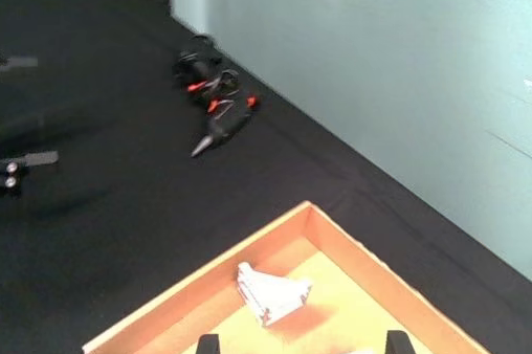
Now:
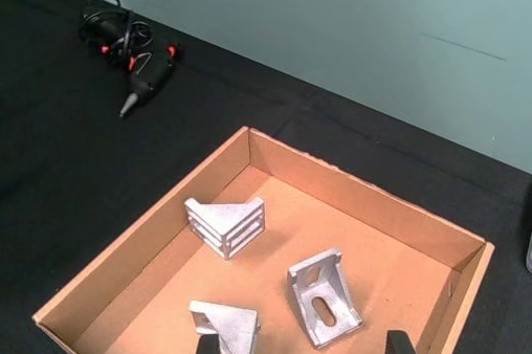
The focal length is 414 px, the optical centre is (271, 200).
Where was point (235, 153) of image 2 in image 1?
[292, 224]
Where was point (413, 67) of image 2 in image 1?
[469, 159]
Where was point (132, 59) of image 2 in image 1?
[214, 102]
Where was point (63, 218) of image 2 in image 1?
[121, 244]
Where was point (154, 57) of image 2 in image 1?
[235, 104]
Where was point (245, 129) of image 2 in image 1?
[308, 204]
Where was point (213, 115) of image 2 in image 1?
[276, 174]
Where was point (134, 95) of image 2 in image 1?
[209, 138]
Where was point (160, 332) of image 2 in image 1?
out of view
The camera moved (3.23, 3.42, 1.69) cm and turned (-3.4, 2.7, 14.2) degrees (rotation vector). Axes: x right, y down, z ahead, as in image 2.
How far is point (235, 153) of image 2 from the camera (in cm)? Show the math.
Match in image 1: (292, 224)
Lens distortion: small
Corrected for the turn = (292, 224) rotated by (3.4, -2.7, -14.2) degrees = (275, 196)
Disparity in y = 196 - 153 = 43 px
Pixels from centre = 196 - 200 = -4 px
Depth = (focal length * move down - pixels from centre * move ahead) / disparity = (414 * 3.42 - (-4) * 1.69) / 43 = (1415.88 - (-6.76)) / 43 = 1422.64 / 43 = 33.1 cm
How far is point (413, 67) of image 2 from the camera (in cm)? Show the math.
Match in image 1: (469, 159)
Lens distortion: small
Corrected for the turn = (469, 159) rotated by (3.4, -2.7, -14.2) degrees = (429, 91)
Disparity in y = 91 - 67 = 24 px
Pixels from centre = 91 - 200 = -109 px
Depth = (focal length * move down - pixels from centre * move ahead) / disparity = (414 * 3.42 - (-109) * 1.69) / 24 = (1415.88 - (-184.21)) / 24 = 1600.09 / 24 = 66.7 cm
